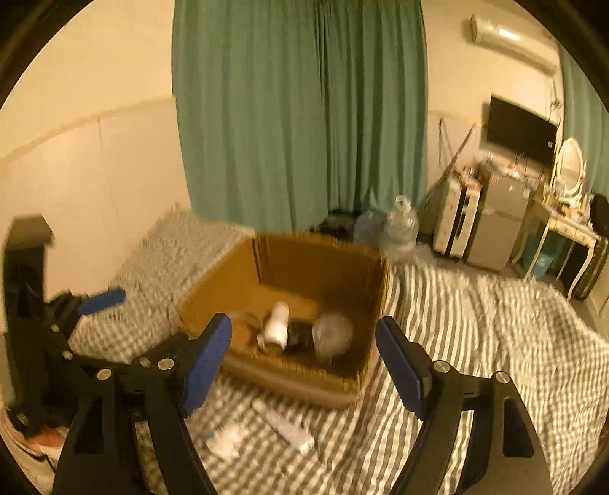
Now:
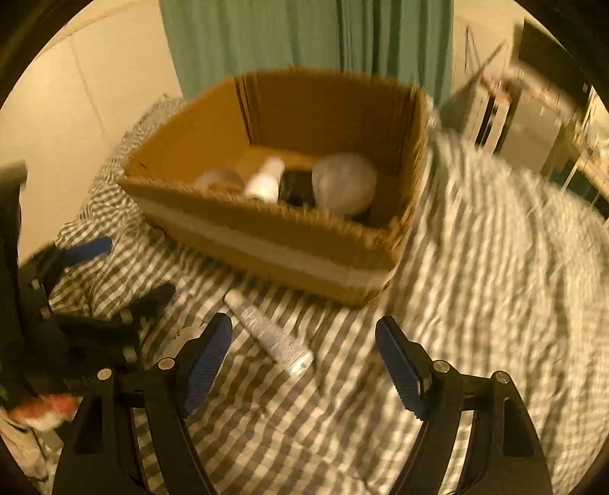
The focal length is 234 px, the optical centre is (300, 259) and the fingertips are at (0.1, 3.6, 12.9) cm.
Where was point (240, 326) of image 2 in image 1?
[263, 422]
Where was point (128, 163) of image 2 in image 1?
[181, 310]
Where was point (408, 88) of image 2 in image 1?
[378, 257]
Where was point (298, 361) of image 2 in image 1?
[305, 443]
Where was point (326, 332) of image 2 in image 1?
[322, 425]
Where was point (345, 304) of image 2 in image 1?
[333, 408]
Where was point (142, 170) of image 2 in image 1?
[191, 316]
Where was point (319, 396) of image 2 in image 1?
[321, 462]
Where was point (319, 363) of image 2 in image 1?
[319, 443]
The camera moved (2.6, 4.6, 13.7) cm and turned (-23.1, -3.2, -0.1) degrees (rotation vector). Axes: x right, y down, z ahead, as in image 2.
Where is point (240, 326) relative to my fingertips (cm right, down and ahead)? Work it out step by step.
In image 1: (263, 422)
Lens distortion: too large to triangulate
Estimated depth ≈ 23.3 cm
Right of the camera ≈ -6.3 cm
Down from the camera ≈ 7.1 cm
From the fingertips = (right, down, depth) - fingertips = (-6.3, 7.1, 23.3) - (0.1, 3.6, 12.9) = (-6.4, 3.5, 10.4) cm
Between the fingers? no
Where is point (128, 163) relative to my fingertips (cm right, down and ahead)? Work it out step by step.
In image 1: (181, 310)
Lens distortion: too large to triangulate
Estimated depth ≈ 18.4 cm
Right of the camera ≈ -18.4 cm
Down from the camera ≈ -10.3 cm
From the fingertips = (right, down, depth) - fingertips = (-18.4, -10.3, 18.4) - (0.1, 3.6, 12.9) = (-18.5, -13.9, 5.5) cm
Between the fingers? no
